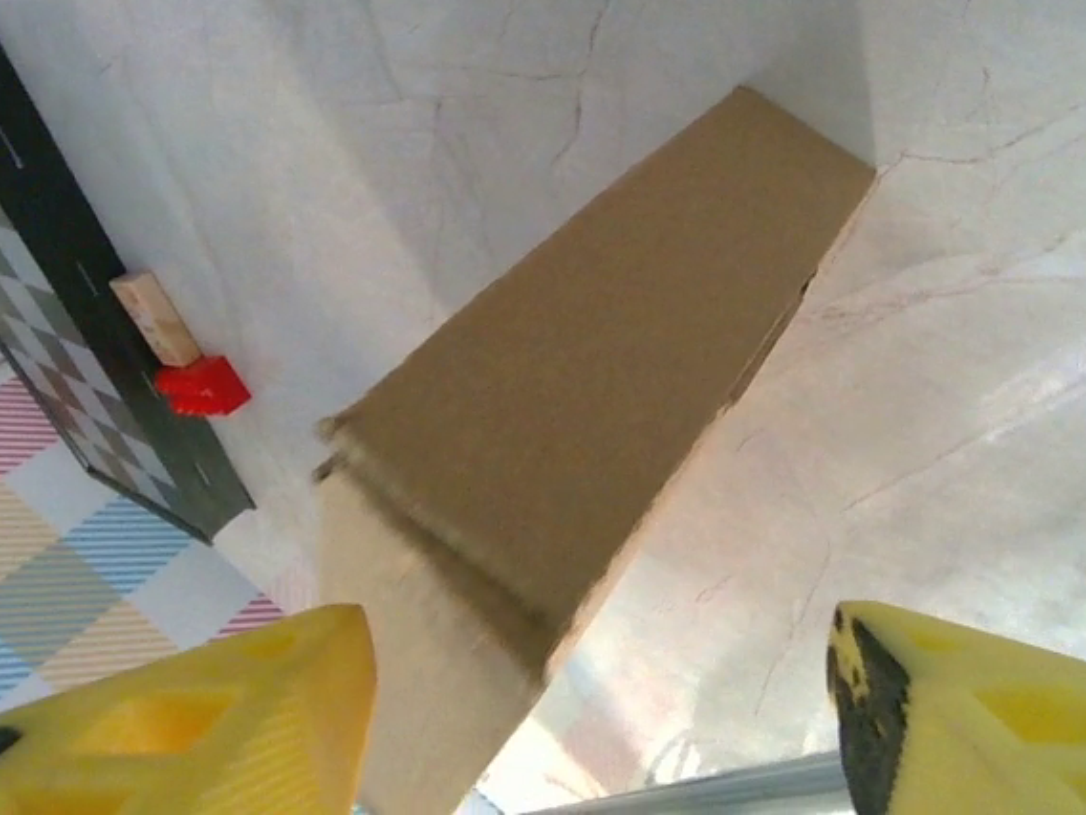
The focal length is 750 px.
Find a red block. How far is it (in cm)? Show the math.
Pixel: (205, 389)
Edges: (195, 362), (209, 415)
Span in the image = sqrt((209 - 195)**2 + (415 - 362)**2) = 55 px
True span ~ 3.3 cm
Distance from the camera = focal length * true span / span in the image = 750 * 3.3 / 55 = 45.0 cm
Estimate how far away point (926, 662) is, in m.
0.073
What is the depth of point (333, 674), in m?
0.082
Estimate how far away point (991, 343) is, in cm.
18.7
